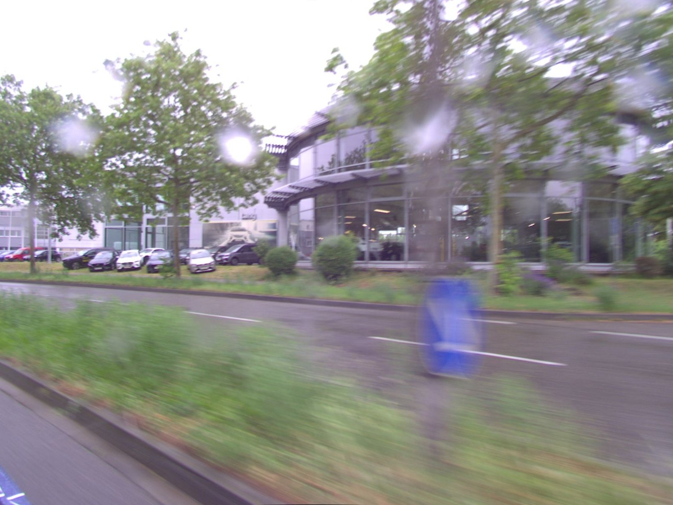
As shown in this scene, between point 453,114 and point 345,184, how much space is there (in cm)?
2286

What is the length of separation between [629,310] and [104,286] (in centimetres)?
2041

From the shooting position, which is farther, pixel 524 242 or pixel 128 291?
pixel 524 242

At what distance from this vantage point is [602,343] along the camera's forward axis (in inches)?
394

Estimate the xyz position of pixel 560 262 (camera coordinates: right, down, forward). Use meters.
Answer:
(9.72, 0.42, 18.83)

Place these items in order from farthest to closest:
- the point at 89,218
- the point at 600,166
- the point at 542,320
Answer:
1. the point at 89,218
2. the point at 600,166
3. the point at 542,320

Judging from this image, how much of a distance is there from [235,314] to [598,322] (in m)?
8.40

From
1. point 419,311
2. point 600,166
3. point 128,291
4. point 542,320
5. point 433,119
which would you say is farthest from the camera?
point 128,291

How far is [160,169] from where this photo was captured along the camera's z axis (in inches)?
781

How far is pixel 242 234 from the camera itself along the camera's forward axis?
131 feet

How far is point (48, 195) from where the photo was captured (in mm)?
27171

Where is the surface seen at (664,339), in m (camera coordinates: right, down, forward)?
(5.47, 1.42, 7.32)

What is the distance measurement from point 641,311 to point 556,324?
2310 mm

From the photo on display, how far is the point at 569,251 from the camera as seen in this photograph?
63.5 feet

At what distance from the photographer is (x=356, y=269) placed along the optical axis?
2174cm

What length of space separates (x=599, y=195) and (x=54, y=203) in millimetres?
37112

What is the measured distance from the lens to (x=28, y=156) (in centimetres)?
2337

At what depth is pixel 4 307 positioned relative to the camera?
781 centimetres

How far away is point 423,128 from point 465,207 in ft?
98.9

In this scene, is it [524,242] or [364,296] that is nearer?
[364,296]

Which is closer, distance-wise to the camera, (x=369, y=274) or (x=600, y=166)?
(x=600, y=166)

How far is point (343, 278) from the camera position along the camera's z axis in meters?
20.4

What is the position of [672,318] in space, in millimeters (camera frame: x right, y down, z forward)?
(7259, 1394, 9501)
